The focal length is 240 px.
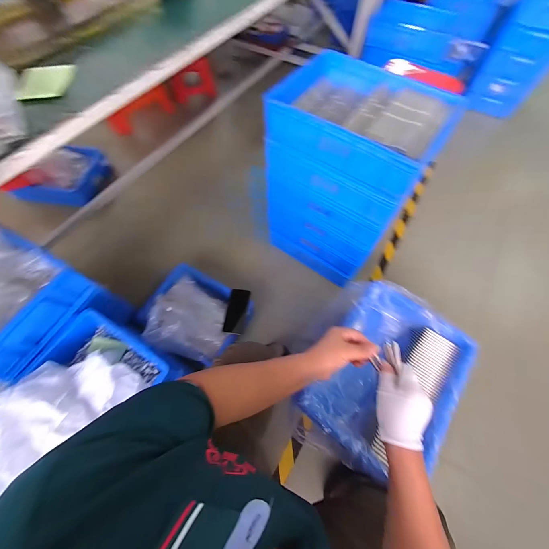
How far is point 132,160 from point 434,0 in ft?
6.416

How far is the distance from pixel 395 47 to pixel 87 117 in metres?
1.622

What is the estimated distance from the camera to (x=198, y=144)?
5.329 feet

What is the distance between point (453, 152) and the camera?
5.352 feet

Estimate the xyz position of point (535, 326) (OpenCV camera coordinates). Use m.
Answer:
(1.205, 0.242, 1.116)

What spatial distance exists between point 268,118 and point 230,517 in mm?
706

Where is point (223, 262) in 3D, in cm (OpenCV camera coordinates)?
(-22.7, -5.3, 107.3)

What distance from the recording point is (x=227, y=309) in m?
0.847

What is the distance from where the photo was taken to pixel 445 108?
0.555m

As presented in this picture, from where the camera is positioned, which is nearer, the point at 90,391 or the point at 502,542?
the point at 90,391

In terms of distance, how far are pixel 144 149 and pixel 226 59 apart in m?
0.791

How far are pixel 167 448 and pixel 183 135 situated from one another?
1.712 meters

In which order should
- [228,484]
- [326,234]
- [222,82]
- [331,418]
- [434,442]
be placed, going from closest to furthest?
1. [228,484]
2. [434,442]
3. [331,418]
4. [326,234]
5. [222,82]

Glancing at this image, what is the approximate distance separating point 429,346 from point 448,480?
2.853 ft

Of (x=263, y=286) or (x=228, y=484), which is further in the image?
(x=263, y=286)

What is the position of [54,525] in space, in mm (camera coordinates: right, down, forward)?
(-118, 134, 129)

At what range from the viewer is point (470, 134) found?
152.5 centimetres

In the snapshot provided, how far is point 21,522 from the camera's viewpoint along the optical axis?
12.9cm

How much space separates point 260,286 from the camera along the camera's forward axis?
98.4 centimetres

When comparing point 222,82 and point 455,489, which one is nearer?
point 455,489

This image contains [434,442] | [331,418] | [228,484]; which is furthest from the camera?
[331,418]

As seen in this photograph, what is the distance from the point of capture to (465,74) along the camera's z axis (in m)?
1.337

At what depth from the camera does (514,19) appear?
3.625 feet
